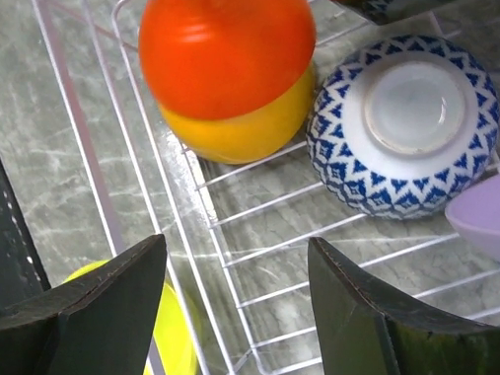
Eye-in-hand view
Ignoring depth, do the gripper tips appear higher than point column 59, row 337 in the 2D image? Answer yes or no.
Yes.
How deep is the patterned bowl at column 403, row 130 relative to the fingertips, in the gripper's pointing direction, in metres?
Around 0.074 m to go.
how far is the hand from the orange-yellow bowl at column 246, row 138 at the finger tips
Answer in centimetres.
Close to 10.6 cm.
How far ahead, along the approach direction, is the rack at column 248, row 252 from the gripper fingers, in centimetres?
About 7.5 cm.
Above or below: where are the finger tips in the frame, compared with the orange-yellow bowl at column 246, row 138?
In the frame, the finger tips are below the orange-yellow bowl at column 246, row 138.
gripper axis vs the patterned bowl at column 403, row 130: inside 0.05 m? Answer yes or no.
No
